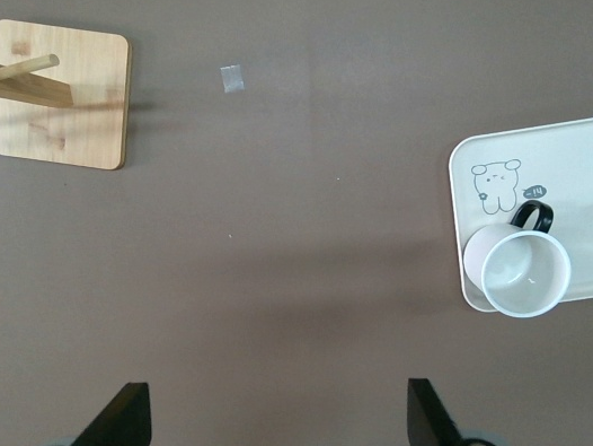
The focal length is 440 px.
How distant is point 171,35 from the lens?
524 millimetres

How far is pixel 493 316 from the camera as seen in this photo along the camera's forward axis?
54.9cm

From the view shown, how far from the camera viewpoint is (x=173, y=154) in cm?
54.4

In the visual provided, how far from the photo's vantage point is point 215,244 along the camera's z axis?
0.56m

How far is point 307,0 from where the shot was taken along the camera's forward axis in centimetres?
50.9

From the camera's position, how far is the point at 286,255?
55.3cm

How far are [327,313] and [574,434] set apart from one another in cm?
36.8

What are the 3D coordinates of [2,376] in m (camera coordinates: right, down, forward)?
(-0.400, 0.209, 0.602)

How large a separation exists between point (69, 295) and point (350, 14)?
50.0 cm

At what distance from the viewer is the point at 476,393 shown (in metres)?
0.56

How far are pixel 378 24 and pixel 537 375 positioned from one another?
485mm

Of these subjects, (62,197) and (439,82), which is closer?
(439,82)

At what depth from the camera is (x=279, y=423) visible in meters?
0.59

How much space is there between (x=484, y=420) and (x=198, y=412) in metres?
0.38

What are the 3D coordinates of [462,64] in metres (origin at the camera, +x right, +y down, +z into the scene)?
(0.196, -0.186, 0.508)

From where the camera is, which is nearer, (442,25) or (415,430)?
(415,430)

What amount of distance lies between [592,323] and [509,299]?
0.13 meters

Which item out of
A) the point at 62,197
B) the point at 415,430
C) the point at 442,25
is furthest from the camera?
the point at 62,197

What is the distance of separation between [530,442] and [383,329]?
254 mm

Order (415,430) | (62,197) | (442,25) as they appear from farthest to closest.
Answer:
(62,197)
(442,25)
(415,430)

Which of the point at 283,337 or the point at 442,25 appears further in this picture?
the point at 283,337

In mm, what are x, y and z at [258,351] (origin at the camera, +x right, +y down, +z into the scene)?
(-49, 169, 574)

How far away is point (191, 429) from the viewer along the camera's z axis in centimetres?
59.6
